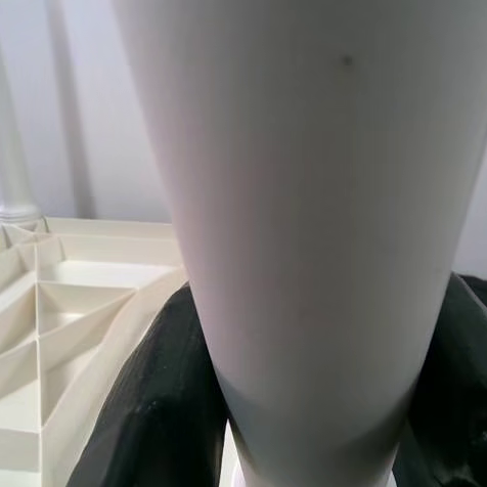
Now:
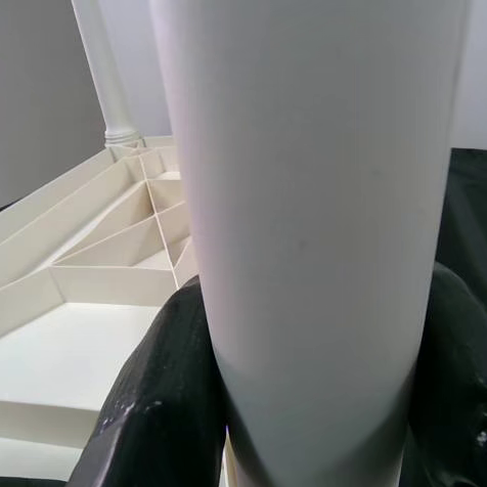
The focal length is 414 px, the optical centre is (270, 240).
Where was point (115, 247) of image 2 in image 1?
out of view
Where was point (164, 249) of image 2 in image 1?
[39, 385]
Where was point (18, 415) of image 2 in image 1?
out of view
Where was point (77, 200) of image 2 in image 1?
out of view
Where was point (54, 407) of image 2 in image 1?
out of view
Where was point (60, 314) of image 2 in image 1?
out of view
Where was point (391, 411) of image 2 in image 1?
on the gripper
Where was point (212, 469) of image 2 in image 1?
on the gripper
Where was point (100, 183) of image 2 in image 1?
out of view
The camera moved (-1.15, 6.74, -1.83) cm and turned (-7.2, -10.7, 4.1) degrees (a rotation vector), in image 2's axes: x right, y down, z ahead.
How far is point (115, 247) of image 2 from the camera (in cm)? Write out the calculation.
Match in image 1: out of view, so can't triangulate
Depth: about 34.2 cm
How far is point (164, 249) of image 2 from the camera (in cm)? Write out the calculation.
Match in image 1: (39, 385)
Lens distortion: small
Without the rotation = (39, 385) rotated by (7.2, 10.7, -4.1) degrees = (145, 332)
Shift in y = 332 - 249 = 83 px
Pixels from centre = 332 - 240 = 92 px
Depth = (focal length * move down - pixels from centre * move ahead) / shift = (414 * 6.74 - 92 * (-1.83)) / 83 = (2790.36 - (-168.36)) / 83 = 2958.72 / 83 = 35.6 cm
